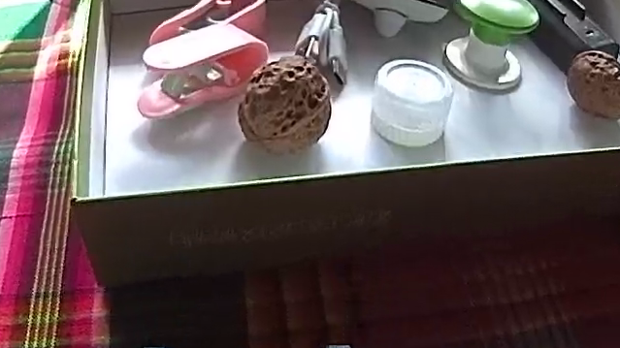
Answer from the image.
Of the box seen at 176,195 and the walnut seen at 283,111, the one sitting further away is the walnut.
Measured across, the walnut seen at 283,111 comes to 2.8 centimeters.
